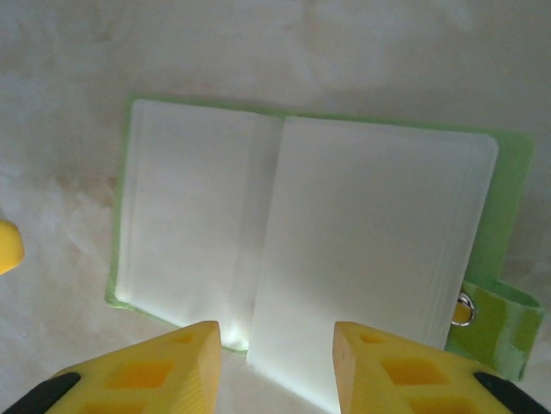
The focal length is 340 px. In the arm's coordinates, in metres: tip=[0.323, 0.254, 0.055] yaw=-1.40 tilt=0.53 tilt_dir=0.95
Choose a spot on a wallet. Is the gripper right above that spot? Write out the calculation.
Wallet: pixel (301, 225)
Where the gripper would land: (303, 309)
Gap right in the image ~ -0.001 m
Gap up in the image ~ 0.029 m
Image right, in the arm's axes = (cos(yaw), sin(yaw)) = (cos(-1.40), sin(-1.40)) = (0.170, -0.985)
Image up, in the arm's axes = (-sin(yaw), cos(yaw)) = (0.985, 0.170)
Move = gap right * image right + gap up * image up = -0.001 * (0.170, -0.985) + 0.029 * (0.985, 0.170) = (0.028, 0.006) m
Target = tip + move = (0.323, 0.254) + (0.028, 0.006) = (0.351, 0.260) m
Distance to move = sqrt(0.028**2 + 0.006**2) = 0.029 m
Lined up (within 0.02 m)? 0.029 >= 0.02, so no
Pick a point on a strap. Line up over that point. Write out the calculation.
Strap: pixel (490, 319)
Where the gripper would land: (303, 309)
Gap right in the image ~ 0.054 m
Gap up in the image ~ 0.007 m (as if seen from straight overhead; perspective puts the point's pixel below the landing spot)
Image right, in the arm's axes = (cos(yaw), sin(yaw)) = (cos(-1.40), sin(-1.40)) = (0.170, -0.985)
Image up, in the arm's axes = (-sin(yaw), cos(yaw)) = (0.985, 0.170)
Move = gap right * image right + gap up * image up = 0.054 * (0.170, -0.985) + 0.007 * (0.985, 0.170) = (0.016, -0.052) m
Target = tip + move = (0.323, 0.254) + (0.016, -0.052) = (0.339, 0.202) m
Distance to move = sqrt(0.016**2 + (-0.052)**2) = 0.054 m
Lined up before moving (within 0.02 m)? 0.054 >= 0.02, so no
